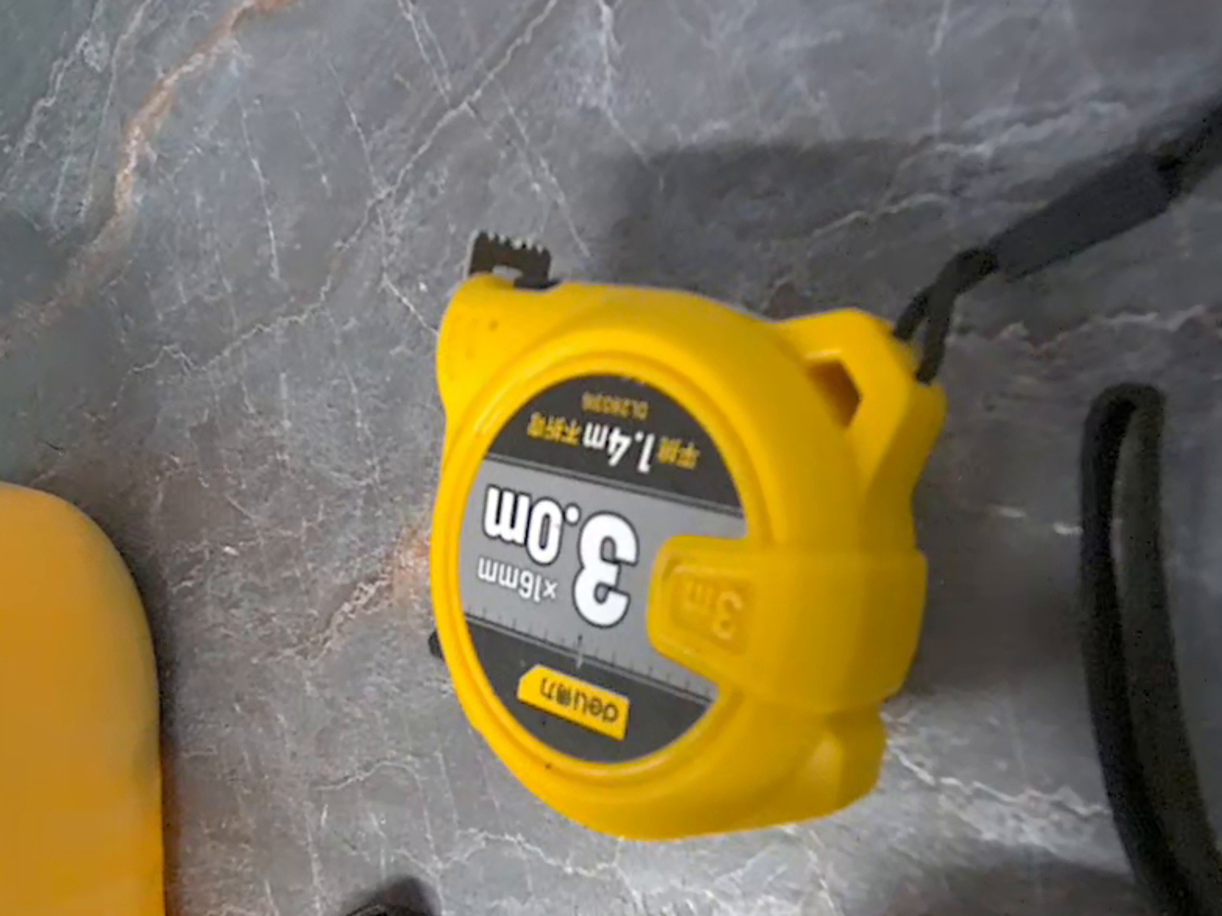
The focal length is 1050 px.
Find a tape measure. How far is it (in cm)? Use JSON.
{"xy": [679, 565], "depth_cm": 11.0}
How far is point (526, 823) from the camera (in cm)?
17.1
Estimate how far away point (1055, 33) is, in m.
0.112
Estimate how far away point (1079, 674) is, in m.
0.117
